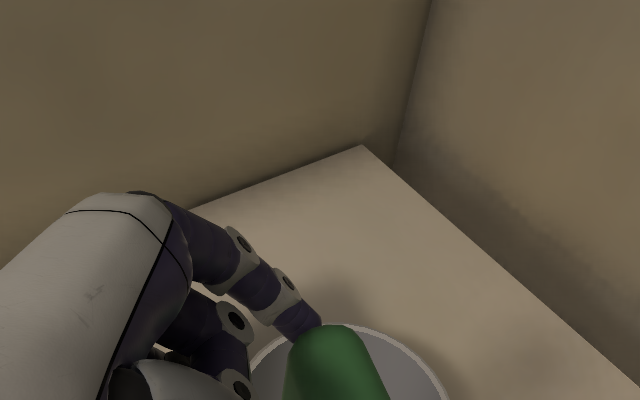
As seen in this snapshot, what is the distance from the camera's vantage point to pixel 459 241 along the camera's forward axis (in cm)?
35.5

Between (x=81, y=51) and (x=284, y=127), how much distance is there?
13.5 cm

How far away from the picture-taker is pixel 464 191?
1.335ft

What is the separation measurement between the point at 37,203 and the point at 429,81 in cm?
25.2

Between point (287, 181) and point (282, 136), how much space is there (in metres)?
0.03

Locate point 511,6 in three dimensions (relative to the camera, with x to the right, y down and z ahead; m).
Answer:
(0.105, -0.107, 0.326)

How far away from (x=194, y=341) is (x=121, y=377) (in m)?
0.07

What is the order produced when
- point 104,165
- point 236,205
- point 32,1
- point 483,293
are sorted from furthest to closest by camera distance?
1. point 236,205
2. point 483,293
3. point 104,165
4. point 32,1

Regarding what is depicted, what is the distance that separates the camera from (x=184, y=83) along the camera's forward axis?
11.72 inches

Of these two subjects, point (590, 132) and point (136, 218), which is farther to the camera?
point (590, 132)

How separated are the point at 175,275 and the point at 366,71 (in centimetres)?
27.7

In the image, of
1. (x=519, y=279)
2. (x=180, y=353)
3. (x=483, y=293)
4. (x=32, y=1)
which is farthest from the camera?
(x=519, y=279)

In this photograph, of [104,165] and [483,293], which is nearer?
[104,165]

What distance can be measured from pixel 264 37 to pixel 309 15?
2.9 centimetres

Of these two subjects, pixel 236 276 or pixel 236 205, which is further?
pixel 236 205

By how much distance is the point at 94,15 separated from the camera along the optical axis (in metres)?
0.25

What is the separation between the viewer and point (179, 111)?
0.31 meters

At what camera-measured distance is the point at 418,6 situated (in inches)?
14.45

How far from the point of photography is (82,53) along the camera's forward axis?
25.6 centimetres

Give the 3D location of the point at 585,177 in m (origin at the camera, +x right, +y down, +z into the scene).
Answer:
(0.146, -0.012, 0.324)

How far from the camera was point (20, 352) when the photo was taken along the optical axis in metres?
0.08

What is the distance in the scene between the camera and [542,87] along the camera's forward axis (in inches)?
12.88

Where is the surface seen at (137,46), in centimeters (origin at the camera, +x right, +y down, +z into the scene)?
(-8.3, -7.0, 27.0)
